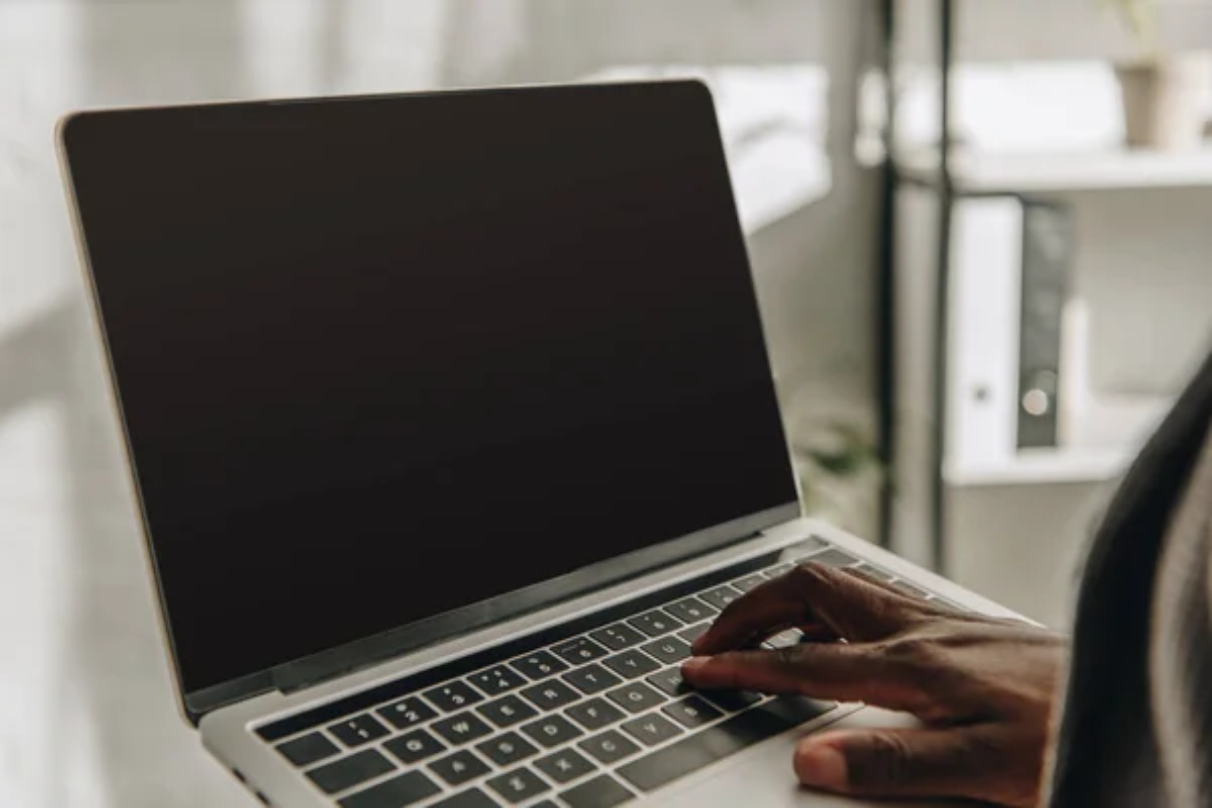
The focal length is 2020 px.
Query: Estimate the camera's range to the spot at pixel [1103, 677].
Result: Approximately 55 centimetres.
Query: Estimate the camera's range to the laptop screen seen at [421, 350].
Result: Approximately 83 centimetres.
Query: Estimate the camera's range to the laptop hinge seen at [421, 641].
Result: Approximately 80 centimetres.
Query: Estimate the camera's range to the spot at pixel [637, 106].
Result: Approximately 90 centimetres.
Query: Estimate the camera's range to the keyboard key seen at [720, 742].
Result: Approximately 75 centimetres.
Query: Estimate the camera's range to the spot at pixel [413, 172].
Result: Approximately 84 centimetres.
